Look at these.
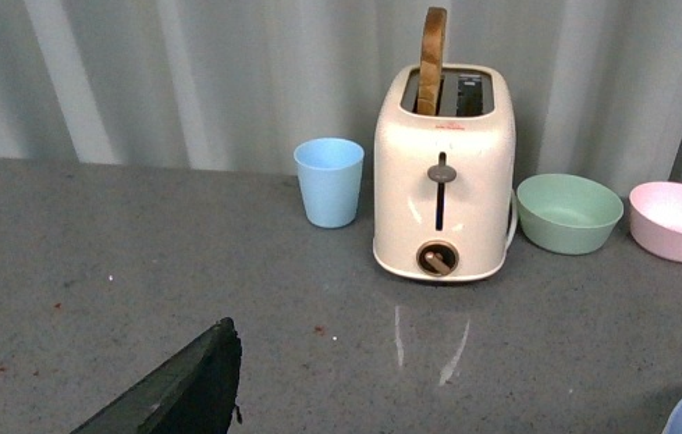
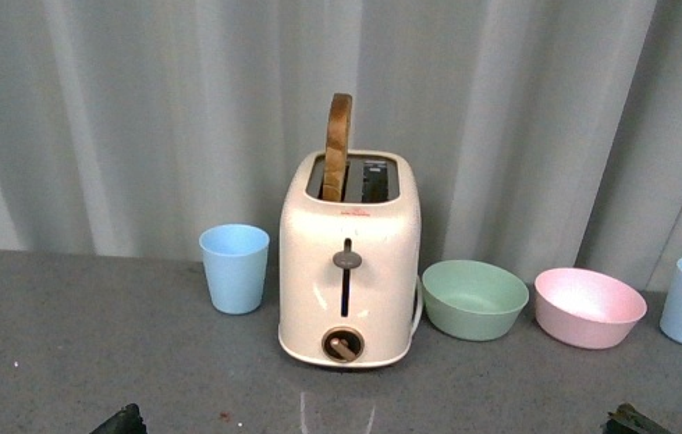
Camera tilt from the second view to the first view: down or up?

down

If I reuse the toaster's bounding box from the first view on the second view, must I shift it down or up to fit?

down

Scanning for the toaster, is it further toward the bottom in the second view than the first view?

yes

